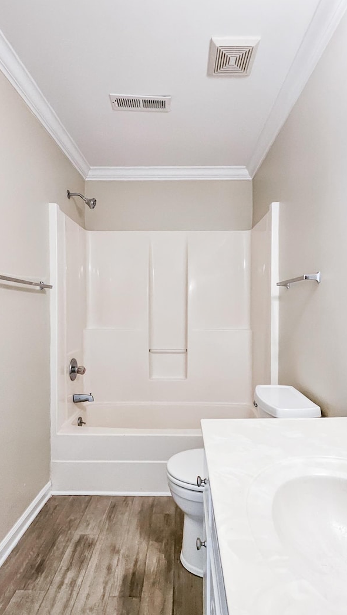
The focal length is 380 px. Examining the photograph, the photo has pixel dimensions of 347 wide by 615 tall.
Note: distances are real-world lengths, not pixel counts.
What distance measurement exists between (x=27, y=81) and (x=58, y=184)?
72 cm

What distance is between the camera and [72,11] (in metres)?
1.51

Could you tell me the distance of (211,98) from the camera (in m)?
2.11

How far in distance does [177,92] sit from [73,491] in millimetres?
2419

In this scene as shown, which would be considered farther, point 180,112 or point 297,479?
point 180,112

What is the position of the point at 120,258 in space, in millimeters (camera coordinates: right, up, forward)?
(-452, 418, 3257)

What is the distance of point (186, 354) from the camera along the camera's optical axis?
3262mm

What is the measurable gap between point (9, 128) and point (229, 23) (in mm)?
1094

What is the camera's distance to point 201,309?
3.24 m

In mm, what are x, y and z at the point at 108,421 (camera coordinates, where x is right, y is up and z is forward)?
(-526, -921, 3097)

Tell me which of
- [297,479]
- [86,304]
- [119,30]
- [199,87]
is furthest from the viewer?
[86,304]

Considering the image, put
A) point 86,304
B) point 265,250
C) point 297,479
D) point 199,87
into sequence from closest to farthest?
point 297,479
point 199,87
point 265,250
point 86,304

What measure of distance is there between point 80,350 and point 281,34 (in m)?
2.38

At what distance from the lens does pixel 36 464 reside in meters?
2.20

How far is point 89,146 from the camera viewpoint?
9.05 ft

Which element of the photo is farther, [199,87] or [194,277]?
[194,277]

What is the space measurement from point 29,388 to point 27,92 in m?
1.55

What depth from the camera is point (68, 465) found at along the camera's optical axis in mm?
2406

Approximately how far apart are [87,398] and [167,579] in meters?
1.33

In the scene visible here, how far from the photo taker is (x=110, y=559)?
1777mm

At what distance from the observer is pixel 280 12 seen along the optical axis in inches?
59.2

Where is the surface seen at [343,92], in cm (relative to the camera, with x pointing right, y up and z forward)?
(63, 79, 141)
